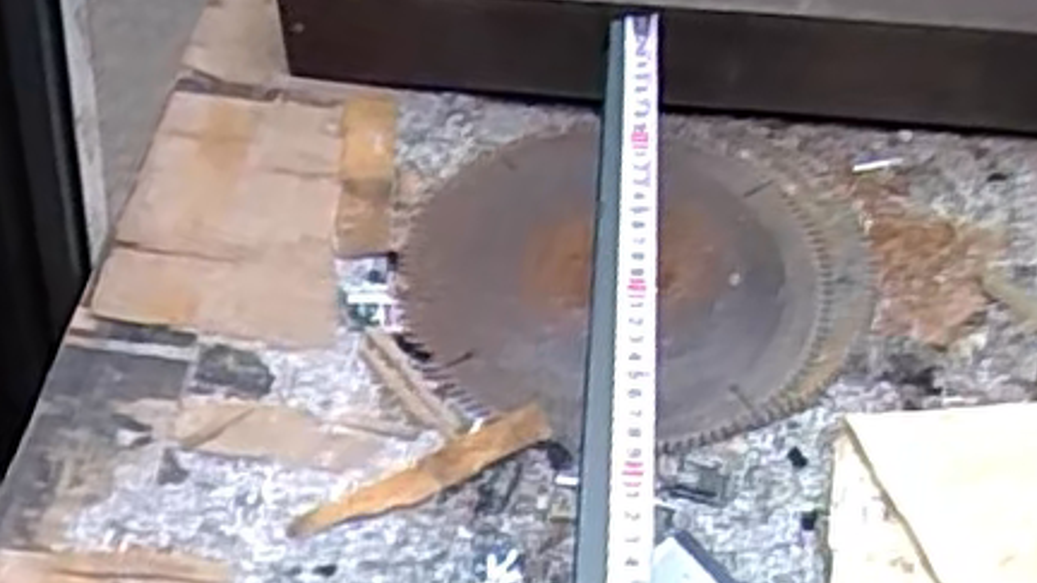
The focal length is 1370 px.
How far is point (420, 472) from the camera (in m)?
0.69
